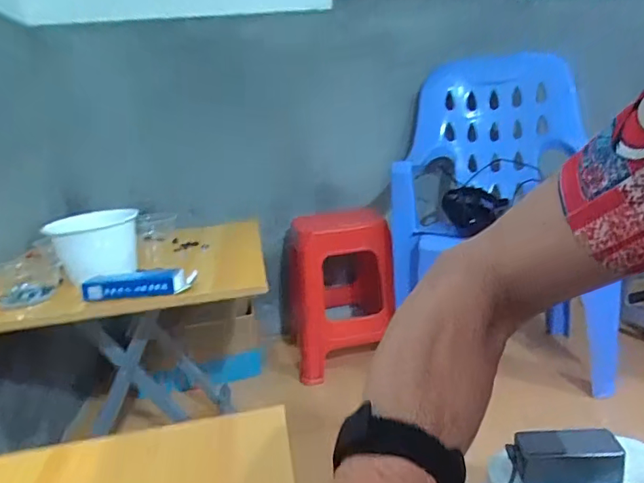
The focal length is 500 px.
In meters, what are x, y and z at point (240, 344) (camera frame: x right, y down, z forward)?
(-0.267, 0.339, 1.647)

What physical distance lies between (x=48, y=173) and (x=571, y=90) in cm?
181.2

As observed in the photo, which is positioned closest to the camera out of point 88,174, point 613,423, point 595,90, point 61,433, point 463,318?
point 463,318

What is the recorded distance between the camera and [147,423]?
5.054 ft

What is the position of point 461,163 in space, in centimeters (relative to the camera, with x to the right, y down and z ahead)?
(46.4, -25.9, 163.2)

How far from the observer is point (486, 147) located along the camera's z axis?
160.2cm

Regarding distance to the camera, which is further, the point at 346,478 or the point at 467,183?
the point at 467,183

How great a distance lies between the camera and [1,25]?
3.965 ft

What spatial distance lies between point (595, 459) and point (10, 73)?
1.596 m

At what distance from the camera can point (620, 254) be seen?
245 millimetres

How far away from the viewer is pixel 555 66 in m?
1.507

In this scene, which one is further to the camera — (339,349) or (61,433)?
(339,349)

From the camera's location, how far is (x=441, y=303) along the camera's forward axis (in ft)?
0.968

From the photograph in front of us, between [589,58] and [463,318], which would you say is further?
[589,58]

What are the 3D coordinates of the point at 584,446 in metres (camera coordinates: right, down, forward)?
(0.347, 0.270, 0.645)

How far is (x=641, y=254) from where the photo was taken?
239 mm

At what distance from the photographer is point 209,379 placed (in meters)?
1.598

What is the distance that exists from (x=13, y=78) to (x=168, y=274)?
0.931 meters

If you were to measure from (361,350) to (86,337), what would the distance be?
0.903m

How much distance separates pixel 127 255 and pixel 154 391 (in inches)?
13.47

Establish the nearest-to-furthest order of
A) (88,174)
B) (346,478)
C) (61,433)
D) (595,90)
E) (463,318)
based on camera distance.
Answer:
(346,478), (463,318), (61,433), (595,90), (88,174)

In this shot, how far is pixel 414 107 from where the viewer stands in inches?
85.99

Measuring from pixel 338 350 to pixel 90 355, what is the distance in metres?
0.796
